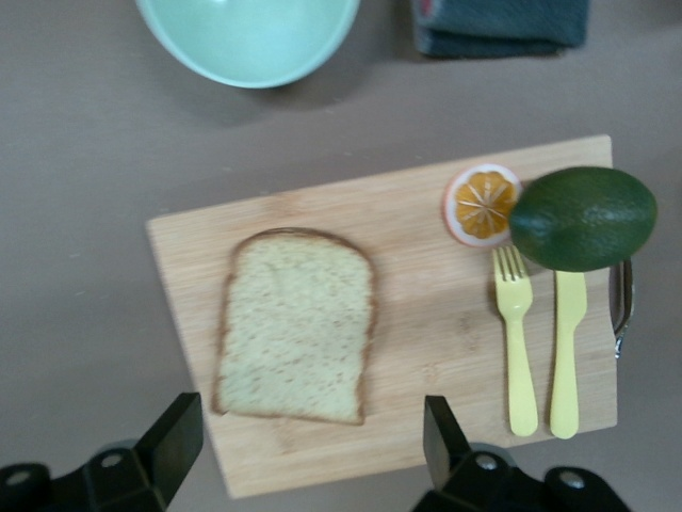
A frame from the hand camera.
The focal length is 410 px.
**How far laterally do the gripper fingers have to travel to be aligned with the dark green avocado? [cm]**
15.0 to the right

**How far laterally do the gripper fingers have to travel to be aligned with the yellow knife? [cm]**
18.5 to the right

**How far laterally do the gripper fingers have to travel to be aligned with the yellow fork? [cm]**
14.4 to the right

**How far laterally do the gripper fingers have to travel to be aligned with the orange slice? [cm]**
11.0 to the right

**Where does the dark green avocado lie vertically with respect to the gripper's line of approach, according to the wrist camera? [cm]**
7.4 up

